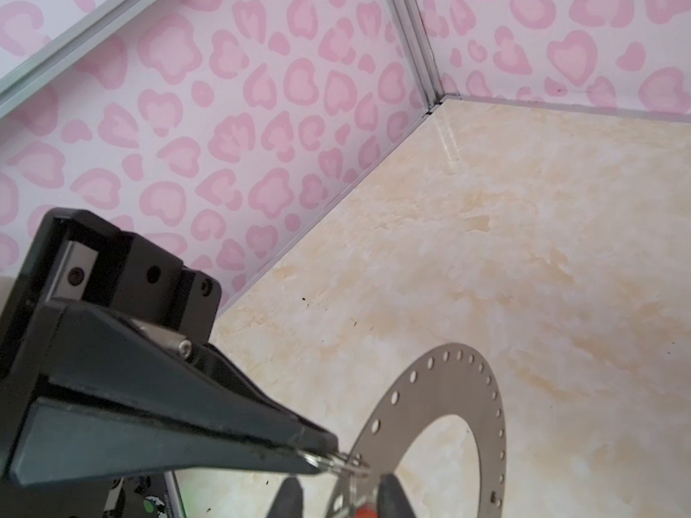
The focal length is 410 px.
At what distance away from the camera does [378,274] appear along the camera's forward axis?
0.570 metres

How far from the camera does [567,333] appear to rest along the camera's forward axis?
1.300ft

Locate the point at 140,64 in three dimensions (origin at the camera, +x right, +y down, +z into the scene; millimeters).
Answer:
(-298, -265, 595)

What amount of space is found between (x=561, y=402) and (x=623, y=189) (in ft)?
0.833

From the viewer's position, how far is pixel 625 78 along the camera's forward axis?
1.796 feet

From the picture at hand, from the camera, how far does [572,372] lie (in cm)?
37.2

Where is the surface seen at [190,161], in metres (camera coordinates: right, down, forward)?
(-0.255, -0.149, 0.671)

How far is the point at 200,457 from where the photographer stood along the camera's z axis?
0.349 ft

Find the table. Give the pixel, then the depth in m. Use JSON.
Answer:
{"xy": [645, 308], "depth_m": 0.378}

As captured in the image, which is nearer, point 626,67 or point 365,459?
point 365,459

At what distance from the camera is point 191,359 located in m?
0.153

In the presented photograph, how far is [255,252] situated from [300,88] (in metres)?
0.290

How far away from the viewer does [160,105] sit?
0.624 m

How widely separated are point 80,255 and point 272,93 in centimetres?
62.5

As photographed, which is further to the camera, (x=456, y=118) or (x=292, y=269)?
(x=456, y=118)

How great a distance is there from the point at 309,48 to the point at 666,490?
0.705m

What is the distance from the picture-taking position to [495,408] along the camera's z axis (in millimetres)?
180

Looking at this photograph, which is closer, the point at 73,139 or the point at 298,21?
the point at 73,139
